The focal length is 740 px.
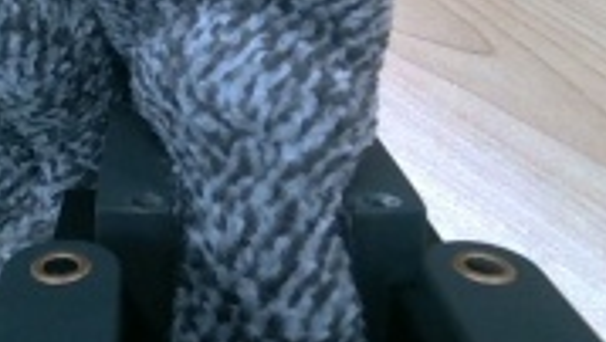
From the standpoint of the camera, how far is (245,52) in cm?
7.8

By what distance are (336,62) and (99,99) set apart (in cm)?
3.6

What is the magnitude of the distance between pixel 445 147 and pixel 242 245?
14.4cm

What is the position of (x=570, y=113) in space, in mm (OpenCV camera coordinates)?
(70, -16, 211)

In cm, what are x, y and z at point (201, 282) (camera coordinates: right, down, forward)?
(-1.1, 1.2, 7.7)

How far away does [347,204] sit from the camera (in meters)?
0.080

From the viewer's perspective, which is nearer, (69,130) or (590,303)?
(69,130)

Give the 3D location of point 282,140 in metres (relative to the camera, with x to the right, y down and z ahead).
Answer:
(-0.002, -0.003, 0.078)

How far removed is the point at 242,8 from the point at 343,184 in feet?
0.072

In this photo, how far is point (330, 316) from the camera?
0.076 metres

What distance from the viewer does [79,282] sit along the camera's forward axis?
0.068 metres

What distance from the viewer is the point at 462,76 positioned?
219 mm

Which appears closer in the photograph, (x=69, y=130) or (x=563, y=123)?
(x=69, y=130)

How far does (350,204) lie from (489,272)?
0.59 inches

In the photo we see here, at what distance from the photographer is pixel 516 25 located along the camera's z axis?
0.223 meters

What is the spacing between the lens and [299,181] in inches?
3.07

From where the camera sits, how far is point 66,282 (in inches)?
2.68

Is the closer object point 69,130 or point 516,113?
point 69,130

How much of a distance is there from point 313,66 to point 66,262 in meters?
0.033

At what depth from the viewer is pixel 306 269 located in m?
0.076
